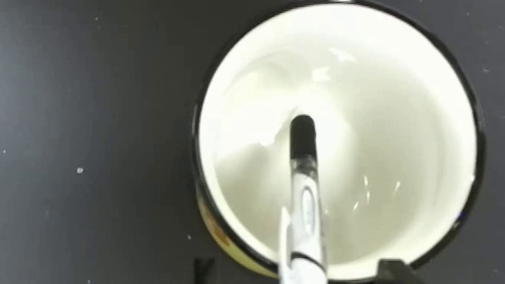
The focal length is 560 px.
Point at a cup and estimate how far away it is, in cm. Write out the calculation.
Pixel: (334, 61)
Edge pixels: (208, 76), (461, 223)
Apparent size = √((461 - 208)² + (223 - 76)²) = 293 px
Physical size ≈ 9.1 cm
Depth = focal length · physical size / apparent size = 560 · 9.1 / 293 = 17.4 cm
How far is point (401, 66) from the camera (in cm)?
17.6
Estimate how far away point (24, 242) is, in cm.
25.9
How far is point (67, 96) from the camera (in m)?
0.267
